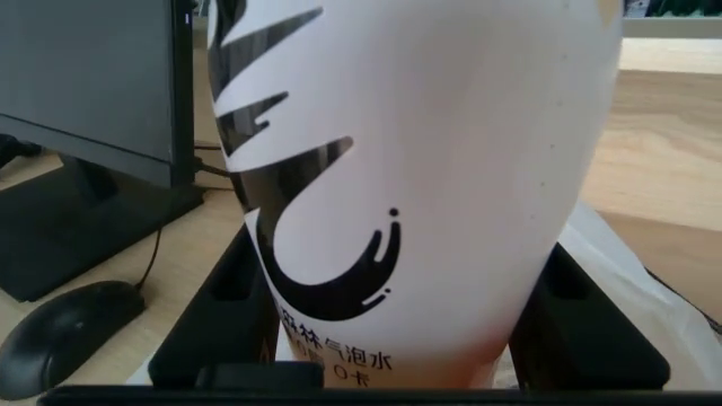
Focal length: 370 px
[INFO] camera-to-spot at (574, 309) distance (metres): 0.075
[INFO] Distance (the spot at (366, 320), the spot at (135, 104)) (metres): 0.221
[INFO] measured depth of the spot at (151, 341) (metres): 0.249
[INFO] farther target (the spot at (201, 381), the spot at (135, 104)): spot at (135, 104)
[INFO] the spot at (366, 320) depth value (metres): 0.070
